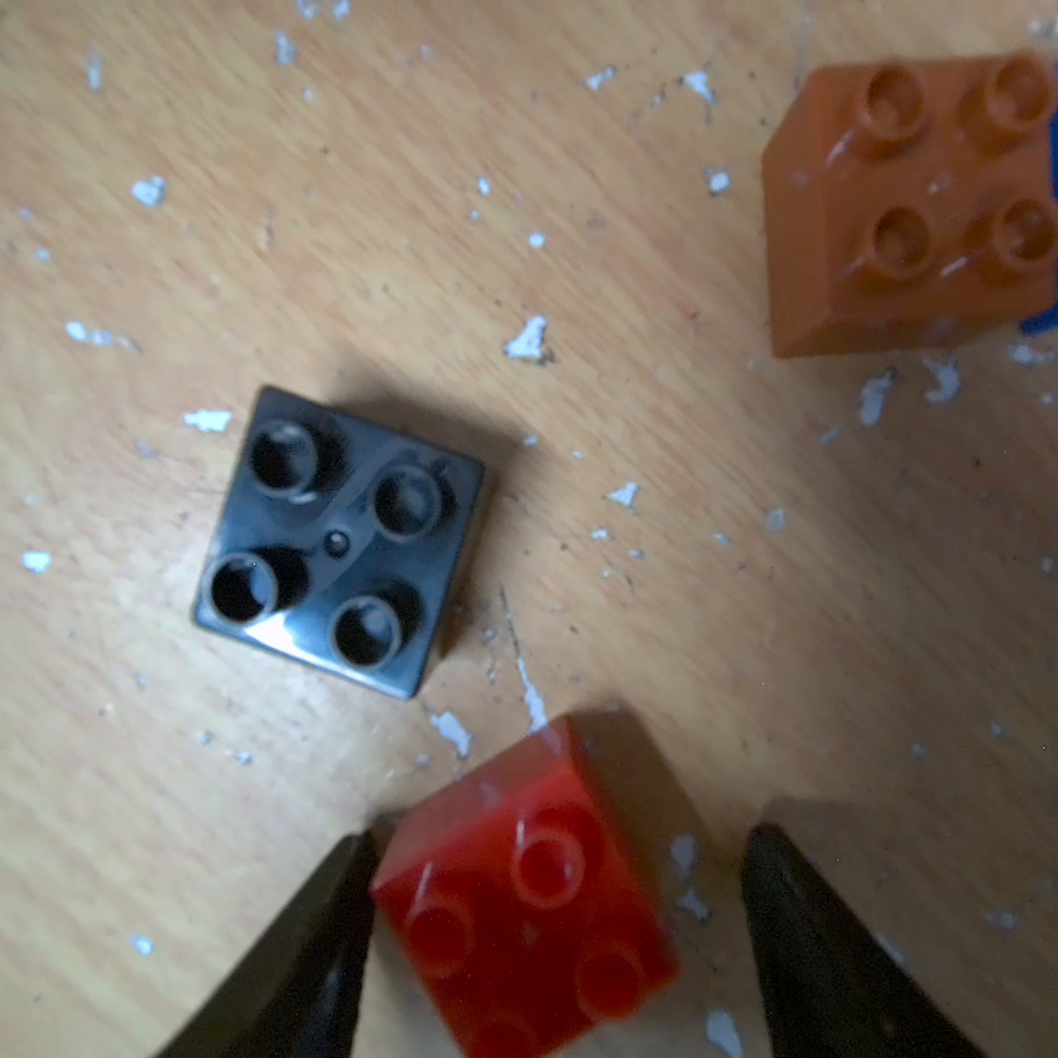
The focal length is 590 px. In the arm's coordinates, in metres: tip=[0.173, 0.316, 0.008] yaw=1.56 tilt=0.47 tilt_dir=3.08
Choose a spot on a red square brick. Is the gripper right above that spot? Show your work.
Red square brick: at (528, 906)
Spot straight below the gripper: (549, 861)
Offset right in the image ≈ -0.003 m
Offset up in the image ≈ 0.004 m
Image right, in the arm's axes = (cos(yaw), sin(yaw)) = (cos(1.56), sin(1.56)) = (0.011, 1.000)
Image up, in the arm's axes = (-sin(yaw), cos(yaw)) = (-1.000, 0.011)
Move = offset right × image right + offset up × image up = -0.003 × (0.011, 1.000) + 0.004 × (-1.000, 0.011) = (-0.004, -0.003) m
Target = tip + move = (0.173, 0.316) + (-0.004, -0.003) = (0.169, 0.313) m
Length of the move = √((-0.004)² + (-0.003)²) = 0.005 m
Lined up (within 0.02 m)? 0.005 < 0.02, so yes
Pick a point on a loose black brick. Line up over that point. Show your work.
Loose black brick: at (339, 540)
Spot straight below the gripper: (549, 861)
Offset right in the image ≈ -0.028 m
Offset up in the image ≈ 0.049 m
Image right, in the arm's axes = (cos(yaw), sin(yaw)) = (cos(1.56), sin(1.56)) = (0.011, 1.000)
Image up, in the arm's axes = (-sin(yaw), cos(yaw)) = (-1.000, 0.011)
Move = offset right × image right + offset up × image up = -0.028 × (0.011, 1.000) + 0.049 × (-1.000, 0.011) = (-0.049, -0.027) m
Target = tip + move = (0.173, 0.316) + (-0.049, -0.027) = (0.124, 0.289) m
Length of the move = √((-0.049)² + (-0.027)²) = 0.056 m
Lined up before moving (within 0.02 m)? 0.056 ≥ 0.02, so no
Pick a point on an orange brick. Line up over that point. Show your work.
Orange brick: at (911, 201)
Spot straight below the gripper: (549, 861)
Offset right in the image ≈ 0.044 m
Offset up in the image ≈ 0.088 m
Image right, in the arm's axes = (cos(yaw), sin(yaw)) = (cos(1.56), sin(1.56)) = (0.011, 1.000)
Image up, in the arm's axes = (-sin(yaw), cos(yaw)) = (-1.000, 0.011)
Move = offset right × image right + offset up × image up = 0.044 × (0.011, 1.000) + 0.088 × (-1.000, 0.011) = (-0.088, 0.045) m
Target = tip + move = (0.173, 0.316) + (-0.088, 0.045) = (0.085, 0.361) m
Length of the move = √((-0.088)² + 0.045²) = 0.099 m
Lined up before moving (within 0.02 m)? 0.099 ≥ 0.02, so no
